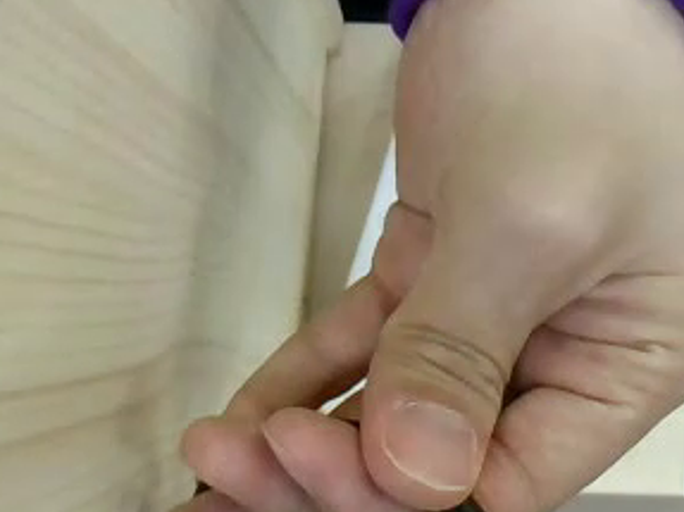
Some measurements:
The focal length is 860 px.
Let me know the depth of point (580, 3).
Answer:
The camera is 14.8 cm from point (580, 3).
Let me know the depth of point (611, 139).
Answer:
The camera is 14.1 cm from point (611, 139).
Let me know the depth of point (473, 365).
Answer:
The camera is 14.0 cm from point (473, 365).
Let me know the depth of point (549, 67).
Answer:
The camera is 14.5 cm from point (549, 67).
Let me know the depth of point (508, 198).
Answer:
The camera is 13.9 cm from point (508, 198).
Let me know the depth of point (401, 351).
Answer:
The camera is 14.0 cm from point (401, 351).
